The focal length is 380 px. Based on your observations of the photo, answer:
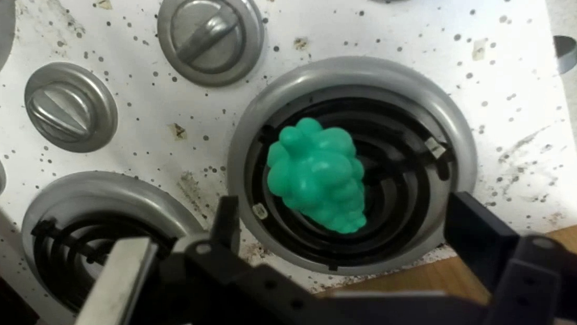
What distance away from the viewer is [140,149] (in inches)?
8.76

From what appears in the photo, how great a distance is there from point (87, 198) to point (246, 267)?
0.172 meters

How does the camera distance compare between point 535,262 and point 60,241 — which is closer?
point 535,262

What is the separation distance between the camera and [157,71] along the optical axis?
201 mm

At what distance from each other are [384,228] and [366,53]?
9.1cm

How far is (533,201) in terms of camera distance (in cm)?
21.2

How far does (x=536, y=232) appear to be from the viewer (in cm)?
21.9

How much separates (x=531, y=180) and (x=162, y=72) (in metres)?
0.204

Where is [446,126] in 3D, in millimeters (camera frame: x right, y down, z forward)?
(77, -17, 188)

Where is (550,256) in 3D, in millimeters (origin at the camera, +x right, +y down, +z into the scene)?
(75, 27, 112)

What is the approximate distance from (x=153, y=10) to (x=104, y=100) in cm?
5.6

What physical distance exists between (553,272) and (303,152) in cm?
8.9

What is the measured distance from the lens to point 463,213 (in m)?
0.149

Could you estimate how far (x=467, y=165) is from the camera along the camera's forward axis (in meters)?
0.197

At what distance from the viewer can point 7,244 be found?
0.267 meters

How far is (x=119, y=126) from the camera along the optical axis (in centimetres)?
21.7

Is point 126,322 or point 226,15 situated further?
point 226,15

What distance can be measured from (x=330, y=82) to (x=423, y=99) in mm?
45

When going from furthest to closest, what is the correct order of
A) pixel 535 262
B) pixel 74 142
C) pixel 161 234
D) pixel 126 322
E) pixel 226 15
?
pixel 161 234 > pixel 74 142 > pixel 226 15 > pixel 535 262 > pixel 126 322

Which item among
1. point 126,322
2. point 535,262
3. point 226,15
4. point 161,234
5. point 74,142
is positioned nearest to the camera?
point 126,322

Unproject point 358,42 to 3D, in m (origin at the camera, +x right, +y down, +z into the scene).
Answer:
(0.033, -0.057, 0.185)

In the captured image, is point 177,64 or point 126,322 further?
point 177,64

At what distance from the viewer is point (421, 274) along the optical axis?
0.747 ft
